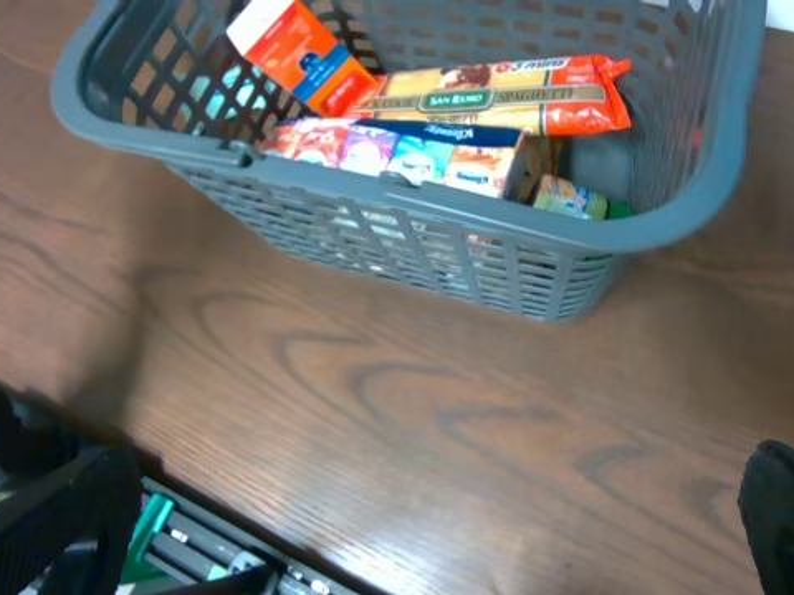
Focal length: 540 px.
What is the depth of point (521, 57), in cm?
51.9
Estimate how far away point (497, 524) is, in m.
0.476
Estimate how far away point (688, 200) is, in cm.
26.0
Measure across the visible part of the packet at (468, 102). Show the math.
Real size ≈ 26.2 cm
Opposite edges: (349, 110), (618, 92)
Apparent size = √((618 - 349)² + (110 - 92)²) = 270 px
